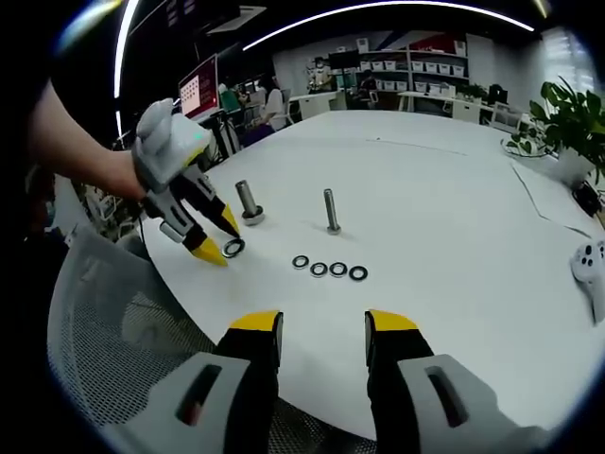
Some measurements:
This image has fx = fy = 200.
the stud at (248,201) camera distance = 28.1 centimetres.
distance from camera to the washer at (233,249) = 26.3 centimetres.
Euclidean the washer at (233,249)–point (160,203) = 12.4 centimetres.
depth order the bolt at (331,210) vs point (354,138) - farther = Point (354,138).
